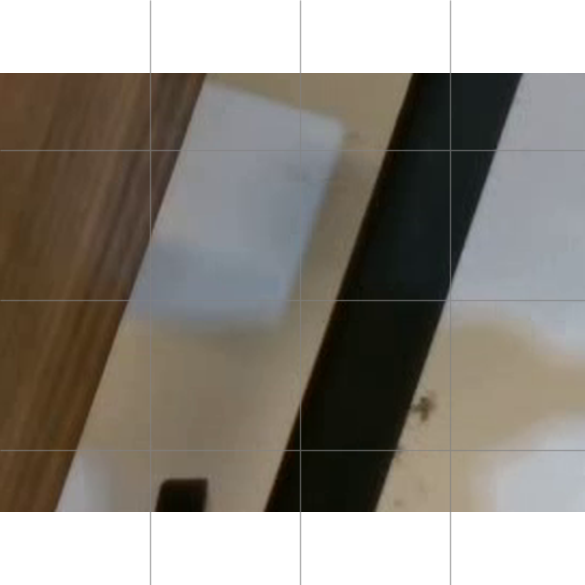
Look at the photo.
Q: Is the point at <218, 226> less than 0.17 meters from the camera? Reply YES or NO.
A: NO
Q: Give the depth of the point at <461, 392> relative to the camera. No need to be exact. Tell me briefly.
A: Roughly 0.25 meters.
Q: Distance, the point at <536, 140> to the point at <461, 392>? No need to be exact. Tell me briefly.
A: Approximately 0.05 meters.
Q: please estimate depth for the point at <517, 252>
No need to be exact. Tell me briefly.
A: Roughly 0.25 meters.
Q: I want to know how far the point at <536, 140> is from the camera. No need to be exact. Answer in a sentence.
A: It's 0.26 meters away.
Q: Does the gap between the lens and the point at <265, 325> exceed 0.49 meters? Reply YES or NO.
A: NO
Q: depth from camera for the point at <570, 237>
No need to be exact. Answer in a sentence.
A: I'd estimate 0.25 meters.
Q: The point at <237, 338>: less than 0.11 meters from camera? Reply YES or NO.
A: NO
